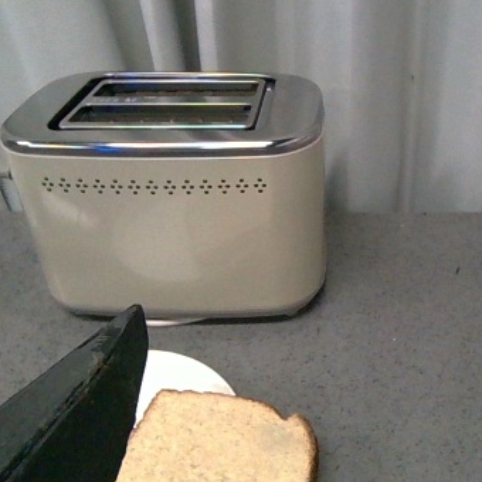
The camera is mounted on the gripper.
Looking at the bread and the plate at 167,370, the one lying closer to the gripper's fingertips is the bread.
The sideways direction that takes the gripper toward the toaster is left.
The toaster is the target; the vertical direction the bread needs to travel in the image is up.
